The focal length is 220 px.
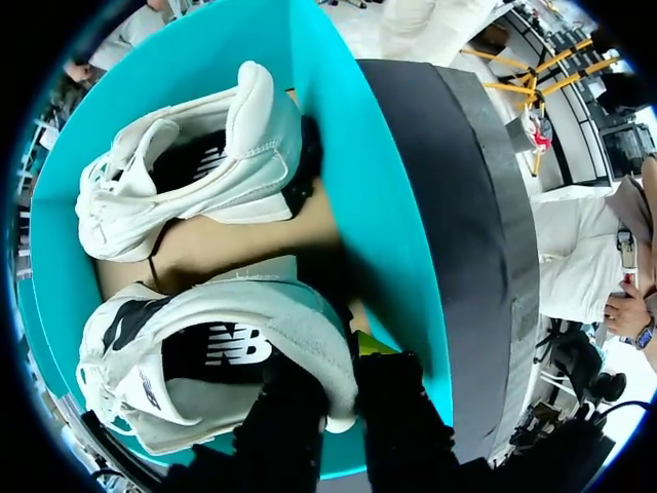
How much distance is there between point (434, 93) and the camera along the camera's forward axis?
211 millimetres

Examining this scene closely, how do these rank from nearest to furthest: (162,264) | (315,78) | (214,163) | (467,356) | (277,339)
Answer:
(277,339), (315,78), (214,163), (162,264), (467,356)

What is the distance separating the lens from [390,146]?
2.38 inches

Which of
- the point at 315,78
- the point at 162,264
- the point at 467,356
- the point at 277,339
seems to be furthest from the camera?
the point at 467,356

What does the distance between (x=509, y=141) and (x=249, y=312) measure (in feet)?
1.291

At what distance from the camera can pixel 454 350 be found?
0.754ft

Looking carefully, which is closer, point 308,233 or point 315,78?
point 315,78

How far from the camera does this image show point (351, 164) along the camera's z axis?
0.100 meters

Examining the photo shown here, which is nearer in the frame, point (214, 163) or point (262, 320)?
point (262, 320)

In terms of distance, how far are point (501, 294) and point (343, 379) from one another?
0.901ft

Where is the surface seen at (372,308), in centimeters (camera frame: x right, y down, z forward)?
(2.2, 4.5, 16.8)

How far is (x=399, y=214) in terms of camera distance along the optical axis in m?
0.072

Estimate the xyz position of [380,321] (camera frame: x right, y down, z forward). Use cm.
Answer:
(2.7, 5.2, 15.6)

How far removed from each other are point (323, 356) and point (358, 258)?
89 mm

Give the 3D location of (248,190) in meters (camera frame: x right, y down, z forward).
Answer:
(-0.057, -0.037, 0.116)

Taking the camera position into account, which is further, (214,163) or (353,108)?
(214,163)

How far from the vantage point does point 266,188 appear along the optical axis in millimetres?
125

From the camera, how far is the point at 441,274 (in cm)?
22.0

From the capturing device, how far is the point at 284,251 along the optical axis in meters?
0.188

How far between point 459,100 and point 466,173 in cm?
12.0

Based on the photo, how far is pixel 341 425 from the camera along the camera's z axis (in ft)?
0.240

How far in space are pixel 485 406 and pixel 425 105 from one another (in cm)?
49.1

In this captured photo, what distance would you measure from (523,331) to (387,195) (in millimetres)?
374
